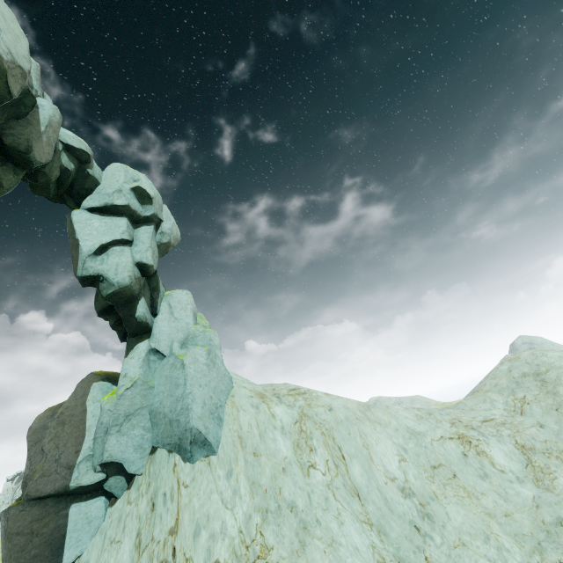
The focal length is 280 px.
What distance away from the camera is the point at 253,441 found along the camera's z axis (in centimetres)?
1620

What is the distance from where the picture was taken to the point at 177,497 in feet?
47.1

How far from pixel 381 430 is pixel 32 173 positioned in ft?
81.4

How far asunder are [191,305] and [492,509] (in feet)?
68.9

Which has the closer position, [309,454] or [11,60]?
[11,60]

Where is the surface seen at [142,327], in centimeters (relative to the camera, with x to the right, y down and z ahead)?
(-904, 299, 1825)

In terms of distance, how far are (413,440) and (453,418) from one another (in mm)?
3492

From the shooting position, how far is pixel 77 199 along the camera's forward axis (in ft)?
60.2

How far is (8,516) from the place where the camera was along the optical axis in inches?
577

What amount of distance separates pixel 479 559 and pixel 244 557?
9991mm

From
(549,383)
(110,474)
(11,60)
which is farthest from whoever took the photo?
(549,383)

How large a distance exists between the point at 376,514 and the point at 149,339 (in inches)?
634

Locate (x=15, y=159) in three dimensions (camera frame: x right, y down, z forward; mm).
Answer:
(-11573, -5299, 12242)

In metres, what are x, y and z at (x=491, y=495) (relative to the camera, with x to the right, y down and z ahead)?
(10.29, 10.50, 13.80)

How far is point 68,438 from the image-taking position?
53.9 ft

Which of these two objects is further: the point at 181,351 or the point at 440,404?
the point at 440,404

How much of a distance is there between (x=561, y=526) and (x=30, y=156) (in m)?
27.5

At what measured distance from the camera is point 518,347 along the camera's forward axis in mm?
41094

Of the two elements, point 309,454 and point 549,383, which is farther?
point 549,383

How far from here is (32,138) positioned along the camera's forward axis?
40.8ft

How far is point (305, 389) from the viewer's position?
19.9 metres

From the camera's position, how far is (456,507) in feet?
44.9

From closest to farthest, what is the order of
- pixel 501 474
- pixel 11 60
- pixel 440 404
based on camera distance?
pixel 11 60 < pixel 501 474 < pixel 440 404
